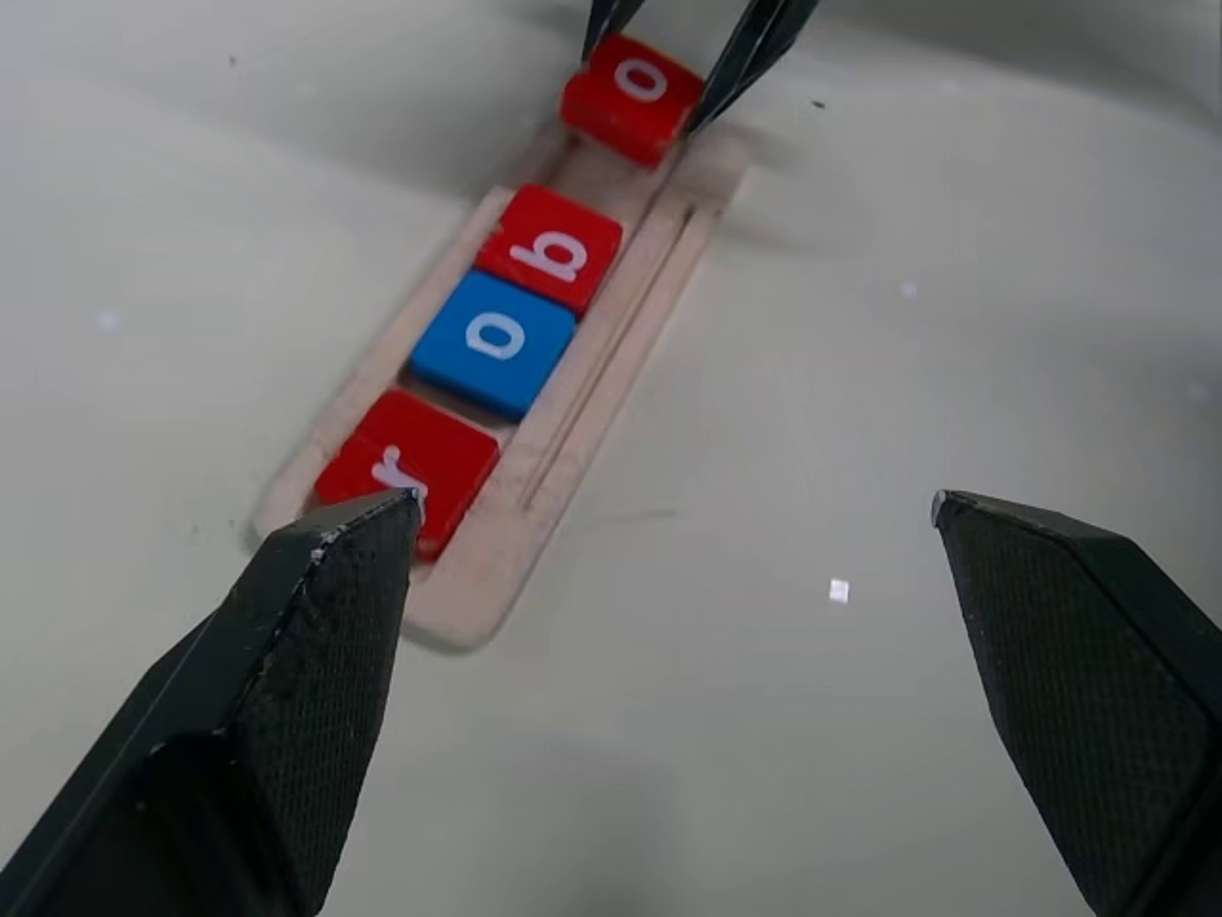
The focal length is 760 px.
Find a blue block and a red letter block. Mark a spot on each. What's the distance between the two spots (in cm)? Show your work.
Blue block: at (499, 339), depth ≈ 18.4 cm
Red letter block: at (634, 96), depth ≈ 20.6 cm
Offset in the image plane ≈ 7.8 cm
Depth offset = 20.6 - 18.4 = 2.2 cm
Straight-line distance = sqrt(offset in the image plane^2 + depth offset^2) = sqrt(7.8^2 + 2.2^2) = 8.1 cm
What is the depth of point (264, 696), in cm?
6.1
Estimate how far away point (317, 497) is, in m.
0.166
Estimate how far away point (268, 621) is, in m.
0.065
